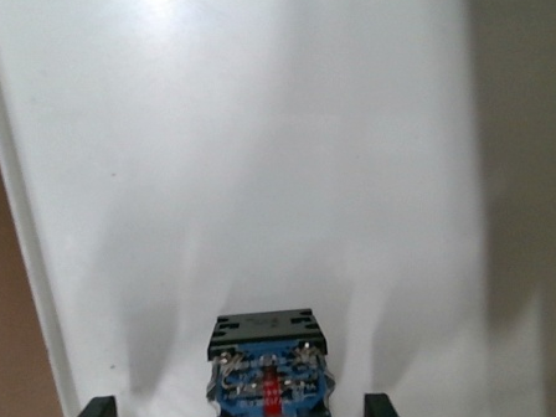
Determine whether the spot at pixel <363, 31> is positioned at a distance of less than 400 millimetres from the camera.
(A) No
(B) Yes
B
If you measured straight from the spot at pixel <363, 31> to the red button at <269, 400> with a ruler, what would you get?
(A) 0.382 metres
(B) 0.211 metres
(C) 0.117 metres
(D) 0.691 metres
C
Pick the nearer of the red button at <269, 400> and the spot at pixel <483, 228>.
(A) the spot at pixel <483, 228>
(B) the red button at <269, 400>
B
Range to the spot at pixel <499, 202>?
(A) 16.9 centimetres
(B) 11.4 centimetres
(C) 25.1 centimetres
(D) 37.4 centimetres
A
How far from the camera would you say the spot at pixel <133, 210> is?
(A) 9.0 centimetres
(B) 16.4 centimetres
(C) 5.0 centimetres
B
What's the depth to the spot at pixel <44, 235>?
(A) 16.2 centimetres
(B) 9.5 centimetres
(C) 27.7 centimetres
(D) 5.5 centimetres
A
